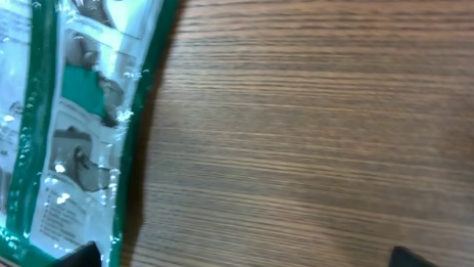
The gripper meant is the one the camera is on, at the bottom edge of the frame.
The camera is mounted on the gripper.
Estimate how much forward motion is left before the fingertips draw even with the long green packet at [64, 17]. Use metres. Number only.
0.109
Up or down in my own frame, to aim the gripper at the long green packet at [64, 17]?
up
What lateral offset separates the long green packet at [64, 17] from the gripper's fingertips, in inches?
left by 3.7
